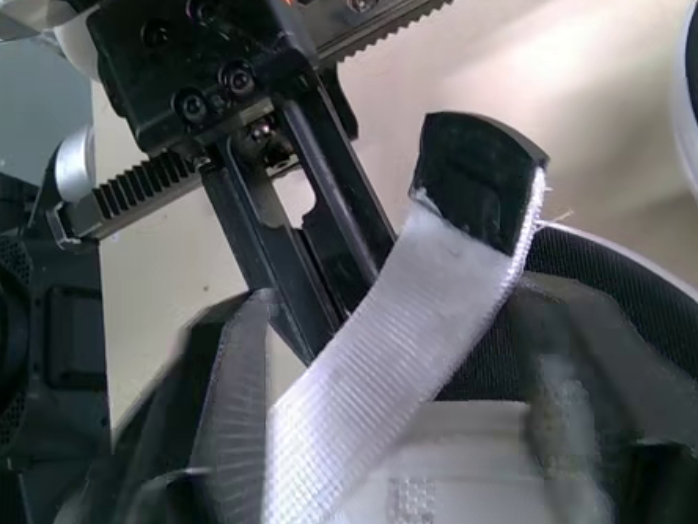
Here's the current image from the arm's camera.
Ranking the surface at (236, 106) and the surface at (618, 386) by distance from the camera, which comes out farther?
The surface at (236, 106).

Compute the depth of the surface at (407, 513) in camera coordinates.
9.2 cm.

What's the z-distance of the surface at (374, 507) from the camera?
9.3 cm.

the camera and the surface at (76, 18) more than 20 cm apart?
No.

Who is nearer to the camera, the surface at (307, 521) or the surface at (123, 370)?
The surface at (307, 521).

